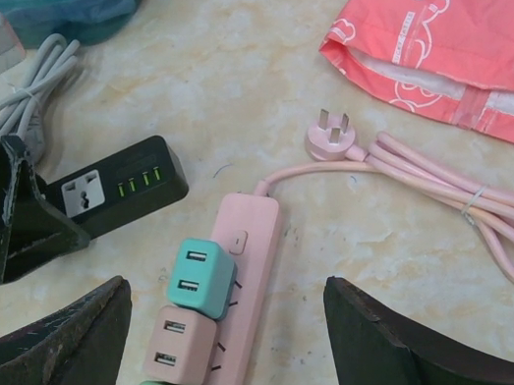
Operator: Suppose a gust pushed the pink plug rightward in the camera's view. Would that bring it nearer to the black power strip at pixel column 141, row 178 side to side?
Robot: no
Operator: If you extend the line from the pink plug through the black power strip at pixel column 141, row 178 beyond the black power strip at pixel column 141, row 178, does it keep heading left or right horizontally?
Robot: left
